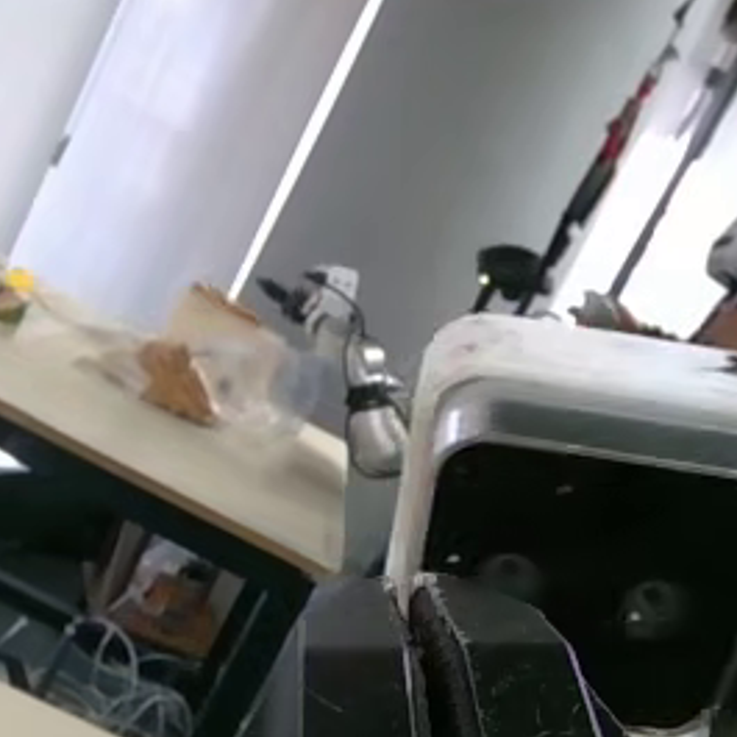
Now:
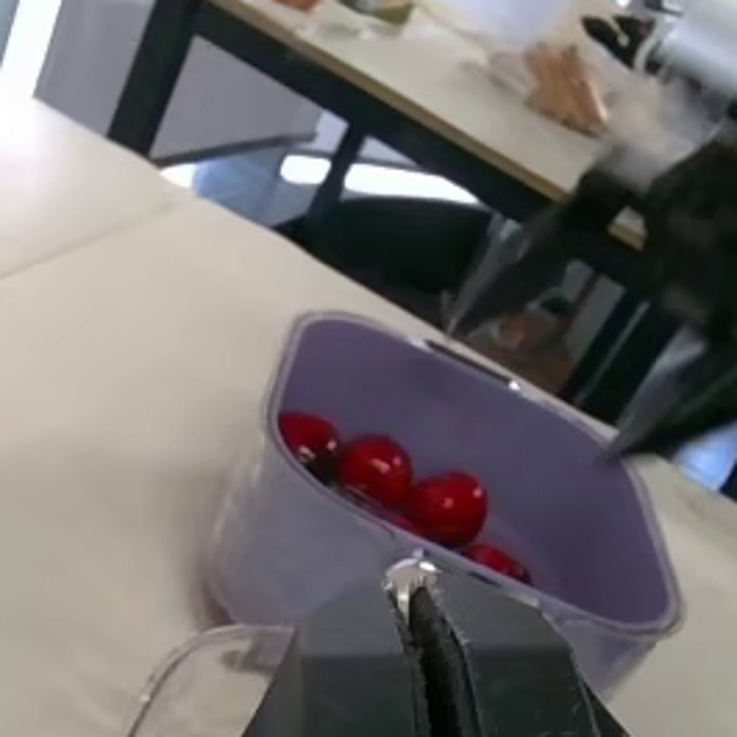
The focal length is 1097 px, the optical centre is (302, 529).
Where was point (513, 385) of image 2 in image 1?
out of view
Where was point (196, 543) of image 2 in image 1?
out of view
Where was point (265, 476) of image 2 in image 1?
out of view
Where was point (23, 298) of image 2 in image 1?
out of view
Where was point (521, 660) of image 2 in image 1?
on the gripper
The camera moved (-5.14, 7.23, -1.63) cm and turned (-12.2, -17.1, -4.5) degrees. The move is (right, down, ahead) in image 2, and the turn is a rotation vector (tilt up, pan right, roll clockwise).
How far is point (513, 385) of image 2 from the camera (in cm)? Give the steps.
In image 1: out of view, so can't triangulate
Depth by eye ~ 42.2 cm
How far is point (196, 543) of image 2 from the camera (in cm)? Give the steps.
In image 1: out of view, so can't triangulate
Depth by eye ~ 38.6 cm
